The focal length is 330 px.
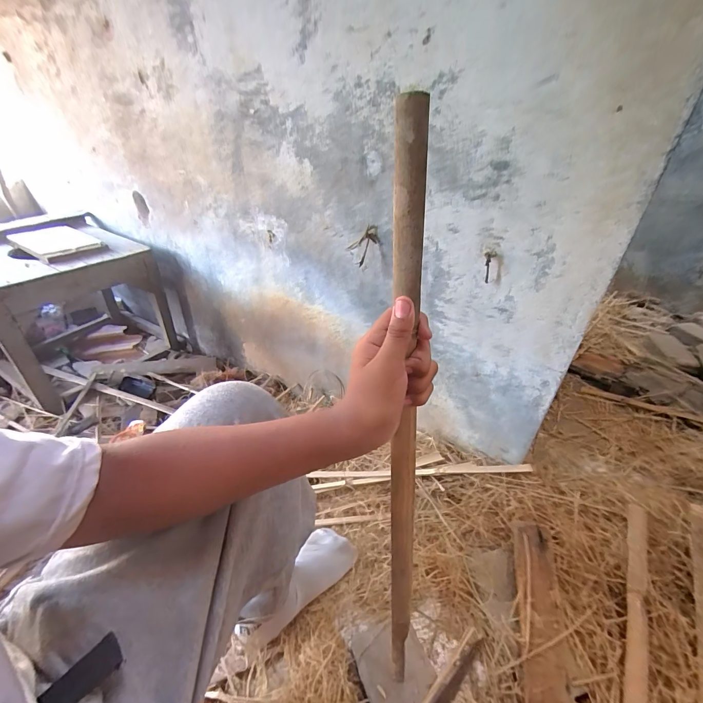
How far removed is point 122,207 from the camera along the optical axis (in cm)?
102.9

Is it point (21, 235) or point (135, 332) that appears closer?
point (21, 235)

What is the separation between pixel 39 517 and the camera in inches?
8.97

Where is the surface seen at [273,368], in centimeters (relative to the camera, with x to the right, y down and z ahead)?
(-25.9, 5.6, 110.2)

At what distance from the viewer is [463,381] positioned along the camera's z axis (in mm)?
758

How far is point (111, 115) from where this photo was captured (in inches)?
33.85

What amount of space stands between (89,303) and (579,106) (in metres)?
1.599

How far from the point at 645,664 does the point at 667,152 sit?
2.424 feet

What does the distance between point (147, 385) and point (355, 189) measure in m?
0.874

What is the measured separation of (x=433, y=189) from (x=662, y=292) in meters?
1.526

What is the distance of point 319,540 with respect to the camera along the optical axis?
2.223ft

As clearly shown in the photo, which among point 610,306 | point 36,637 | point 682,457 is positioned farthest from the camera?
point 610,306

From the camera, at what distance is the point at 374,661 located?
1.681ft

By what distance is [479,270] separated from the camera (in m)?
0.609

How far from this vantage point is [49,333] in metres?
1.233

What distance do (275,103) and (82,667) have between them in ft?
2.654

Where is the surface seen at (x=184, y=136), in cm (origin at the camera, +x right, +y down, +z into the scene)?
(-38.8, -49.9, 76.9)

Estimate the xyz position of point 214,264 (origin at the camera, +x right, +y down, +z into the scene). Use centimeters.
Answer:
(-40.4, -25.6, 97.5)

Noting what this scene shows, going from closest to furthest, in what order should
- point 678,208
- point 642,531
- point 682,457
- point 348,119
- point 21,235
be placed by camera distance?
point 348,119, point 642,531, point 682,457, point 21,235, point 678,208

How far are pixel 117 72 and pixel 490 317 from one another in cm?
102.0

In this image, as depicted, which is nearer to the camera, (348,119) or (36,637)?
(36,637)

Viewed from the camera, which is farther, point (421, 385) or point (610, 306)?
point (610, 306)

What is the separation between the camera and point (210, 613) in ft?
1.022
